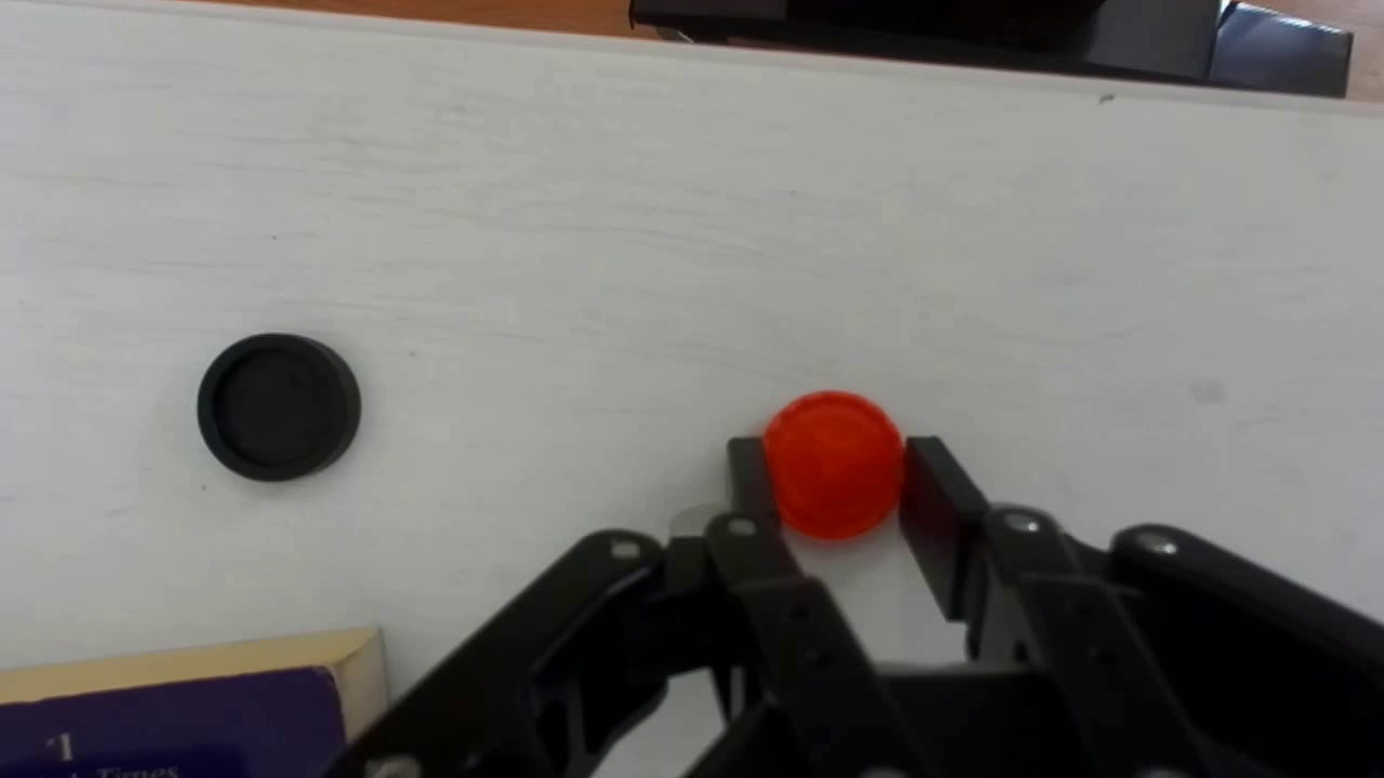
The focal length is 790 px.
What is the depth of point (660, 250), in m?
0.176
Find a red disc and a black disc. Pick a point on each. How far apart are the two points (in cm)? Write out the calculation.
Red disc: at (834, 444), depth ≈ 16.9 cm
Black disc: at (281, 396), depth ≈ 17.0 cm
Offset across the image ≈ 11.8 cm
Depth offset = 17.0 - 16.9 = 0.1 cm
Total distance = √(offset across the image² + depth offset²) = √(11.8² + 0.1²) = 11.8 cm
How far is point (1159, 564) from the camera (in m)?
0.115
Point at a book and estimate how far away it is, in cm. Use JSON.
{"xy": [252, 709], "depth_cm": 14.4}
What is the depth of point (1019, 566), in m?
0.113
